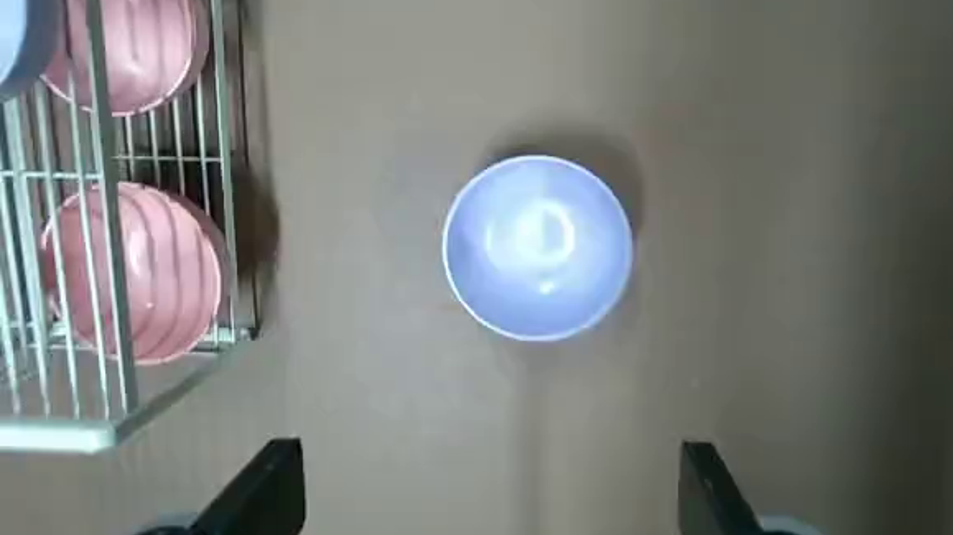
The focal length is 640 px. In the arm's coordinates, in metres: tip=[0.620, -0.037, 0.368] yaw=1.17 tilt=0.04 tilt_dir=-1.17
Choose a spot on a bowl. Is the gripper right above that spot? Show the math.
Bowl: pixel (537, 246)
Where the gripper would land: (539, 238)
Offset right in the image ≈ -0.002 m
Offset up in the image ≈ -0.006 m
Image right, in the arm's axes = (cos(yaw), sin(yaw)) = (cos(1.17), sin(1.17)) = (0.390, 0.921)
Image up, in the arm's axes = (-sin(yaw), cos(yaw)) = (-0.921, 0.390)
Move = offset right × image right + offset up × image up = -0.002 × (0.390, 0.921) + (-0.006) × (-0.921, 0.390) = (0.005, -0.004) m
New position = tip + move = (0.620, -0.037) + (0.005, -0.004) = (0.625, -0.041) m
Length of the move = √(0.005² + (-0.004)²) = 0.006 m
Lined up (within 0.02 m)? 0.006 < 0.02, so yes
